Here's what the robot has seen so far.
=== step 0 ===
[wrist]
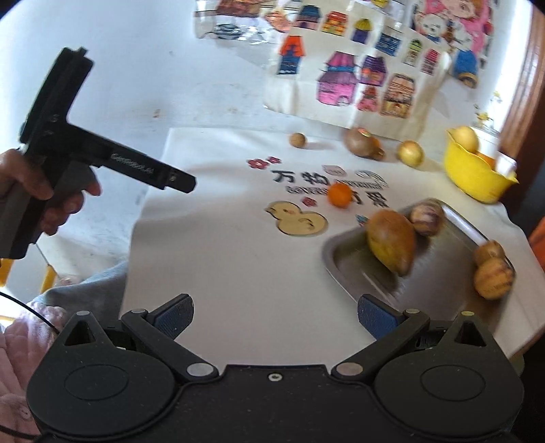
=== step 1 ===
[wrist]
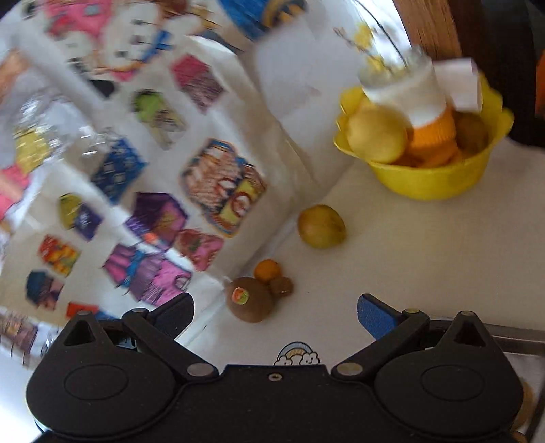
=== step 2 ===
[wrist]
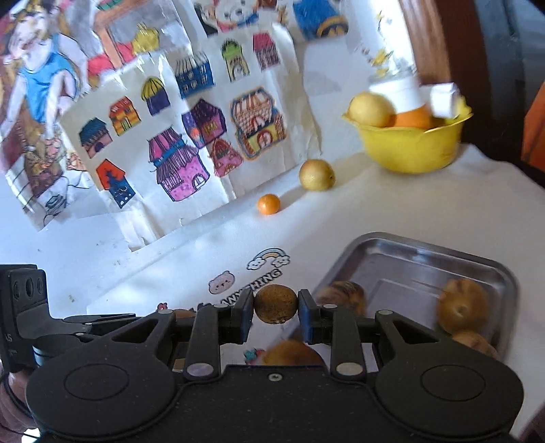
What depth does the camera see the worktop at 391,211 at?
0.318 metres
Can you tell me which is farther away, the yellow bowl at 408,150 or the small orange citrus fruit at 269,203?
The small orange citrus fruit
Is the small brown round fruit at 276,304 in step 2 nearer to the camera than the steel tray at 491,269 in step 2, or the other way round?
The small brown round fruit
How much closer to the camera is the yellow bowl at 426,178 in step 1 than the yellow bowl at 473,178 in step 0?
0.194 metres
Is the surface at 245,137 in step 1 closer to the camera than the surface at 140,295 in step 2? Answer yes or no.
Yes
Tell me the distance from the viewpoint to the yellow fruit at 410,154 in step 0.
0.458 metres
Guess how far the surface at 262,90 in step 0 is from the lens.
0.410 metres
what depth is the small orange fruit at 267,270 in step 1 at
0.320 metres
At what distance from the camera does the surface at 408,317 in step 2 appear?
0.208 metres
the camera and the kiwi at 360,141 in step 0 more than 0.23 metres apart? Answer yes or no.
Yes
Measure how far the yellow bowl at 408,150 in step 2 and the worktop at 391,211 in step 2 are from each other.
0.093 metres
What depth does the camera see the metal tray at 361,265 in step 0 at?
0.255 metres
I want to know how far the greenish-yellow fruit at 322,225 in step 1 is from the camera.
0.290 metres
